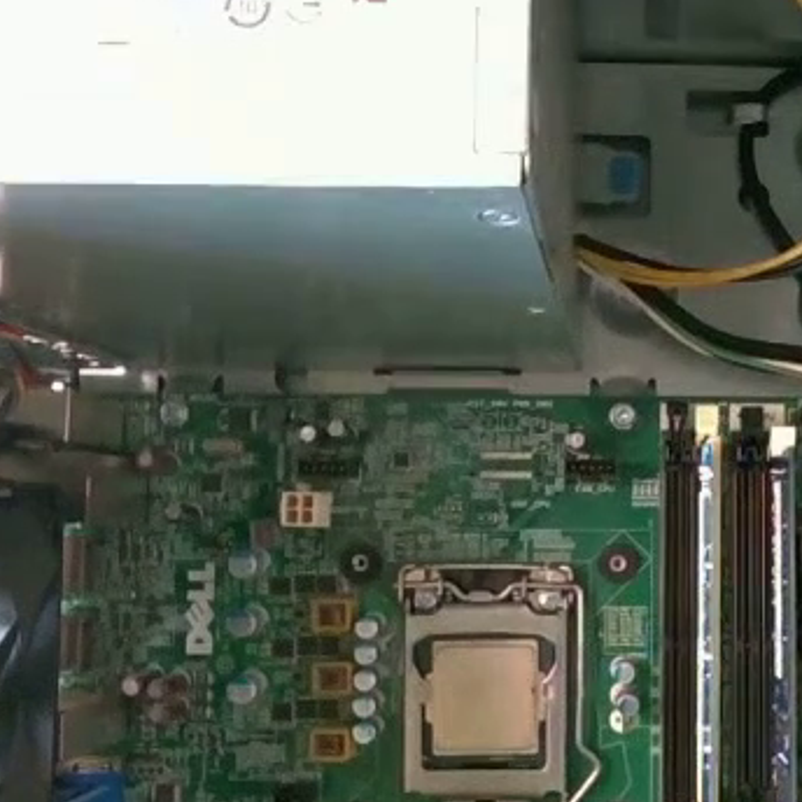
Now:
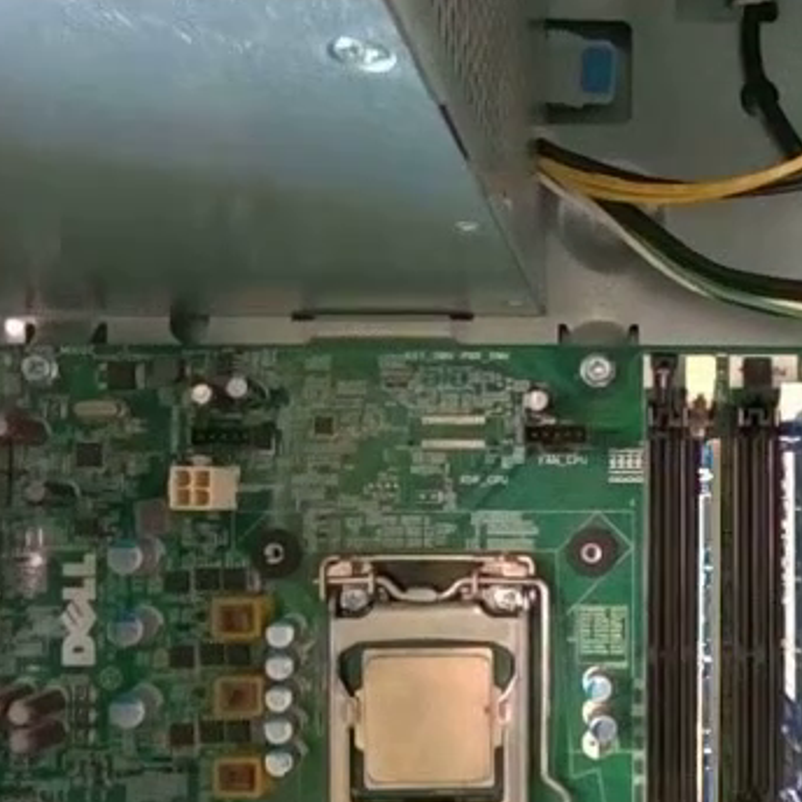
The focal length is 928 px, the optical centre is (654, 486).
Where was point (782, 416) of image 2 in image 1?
[771, 453]
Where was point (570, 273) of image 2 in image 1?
[599, 337]
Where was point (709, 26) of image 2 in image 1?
[713, 139]
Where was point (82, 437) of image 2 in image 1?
[206, 468]
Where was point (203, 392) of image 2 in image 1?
[309, 432]
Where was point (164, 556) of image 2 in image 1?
[270, 565]
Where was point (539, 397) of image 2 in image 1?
[578, 437]
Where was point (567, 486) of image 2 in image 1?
[598, 509]
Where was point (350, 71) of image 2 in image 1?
[483, 224]
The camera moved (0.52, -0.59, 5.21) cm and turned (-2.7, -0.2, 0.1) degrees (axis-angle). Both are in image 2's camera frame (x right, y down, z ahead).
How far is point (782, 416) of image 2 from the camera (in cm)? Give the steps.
Same point in image 1: (771, 453)
Lens distortion: small
Corrected for the turn = (771, 453) rotated by (2.7, 0.2, -0.1) degrees = (775, 409)
Parallax in x = 775 - 782 = -7 px, too small to triangulate
Depth by eye ~ 20.6 cm
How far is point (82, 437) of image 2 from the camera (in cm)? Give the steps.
Same point in image 1: (206, 468)
Lens distortion: small
Corrected for the turn = (206, 468) rotated by (2.7, 0.2, -0.1) degrees = (209, 425)
Parallax in x = 209 - 82 = 127 px
Pixels from centre = 209 - 654 = -445 px
Depth = (focal length * move right - pixels from centre * move ahead) / parallax = (928 * 0.52 - (-445) * 5.21) / 127 = (482.56 - (-2318.45)) / 127 = 2801.01 / 127 = 22.1 cm
